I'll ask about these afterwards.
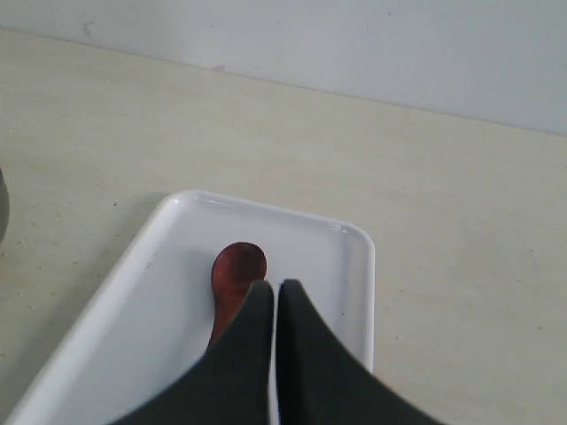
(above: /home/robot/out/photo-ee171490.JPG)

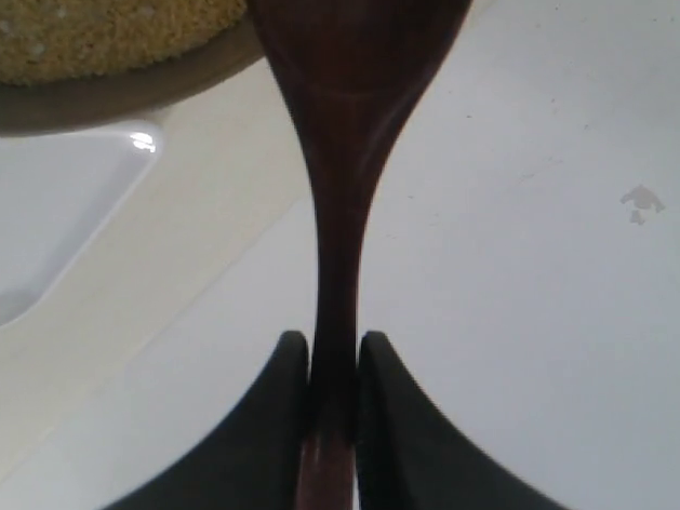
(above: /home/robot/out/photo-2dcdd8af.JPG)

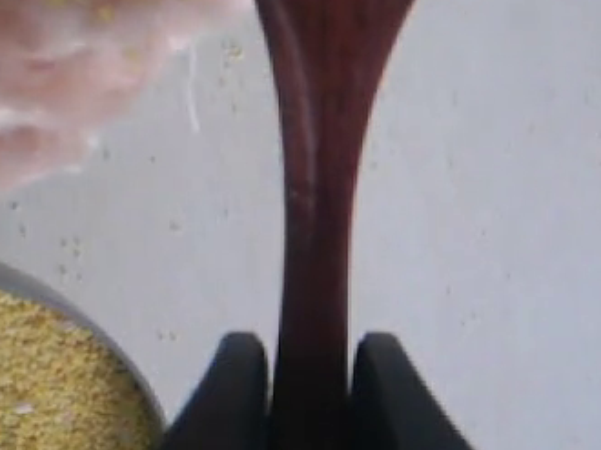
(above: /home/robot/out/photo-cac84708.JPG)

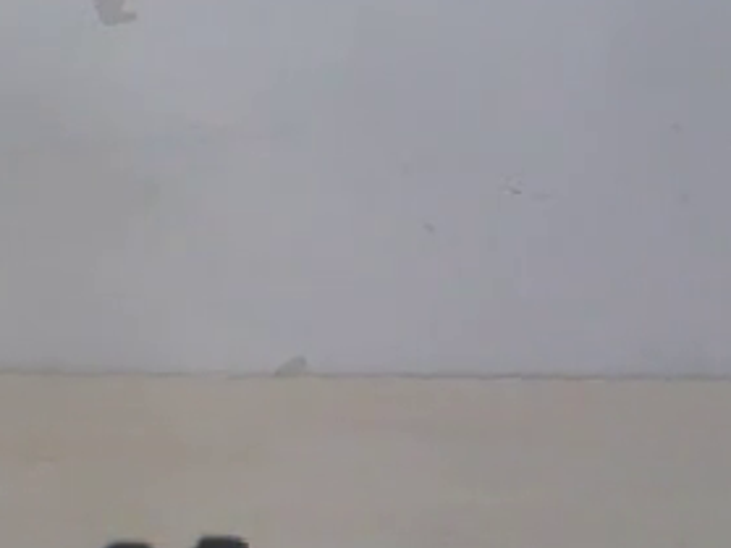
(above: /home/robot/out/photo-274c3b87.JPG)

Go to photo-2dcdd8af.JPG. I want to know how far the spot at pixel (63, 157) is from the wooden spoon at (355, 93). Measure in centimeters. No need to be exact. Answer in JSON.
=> {"answer_cm": 22}
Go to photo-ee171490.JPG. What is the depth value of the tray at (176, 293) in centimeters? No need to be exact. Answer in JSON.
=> {"answer_cm": 34}
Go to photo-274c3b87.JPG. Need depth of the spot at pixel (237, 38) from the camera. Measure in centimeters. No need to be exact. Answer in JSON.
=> {"answer_cm": 70}
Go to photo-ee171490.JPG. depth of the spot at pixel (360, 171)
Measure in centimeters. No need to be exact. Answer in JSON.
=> {"answer_cm": 53}
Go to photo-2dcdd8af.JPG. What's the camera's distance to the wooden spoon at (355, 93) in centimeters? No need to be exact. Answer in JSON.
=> {"answer_cm": 10}
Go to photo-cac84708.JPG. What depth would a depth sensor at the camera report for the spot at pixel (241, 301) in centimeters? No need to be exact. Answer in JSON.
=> {"answer_cm": 32}
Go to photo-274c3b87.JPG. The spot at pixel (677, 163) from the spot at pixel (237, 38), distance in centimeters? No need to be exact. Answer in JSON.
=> {"answer_cm": 24}
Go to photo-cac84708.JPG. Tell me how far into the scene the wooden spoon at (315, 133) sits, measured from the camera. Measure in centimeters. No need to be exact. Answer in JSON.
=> {"answer_cm": 10}
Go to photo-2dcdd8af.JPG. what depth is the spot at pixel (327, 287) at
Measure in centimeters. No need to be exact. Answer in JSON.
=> {"answer_cm": 10}
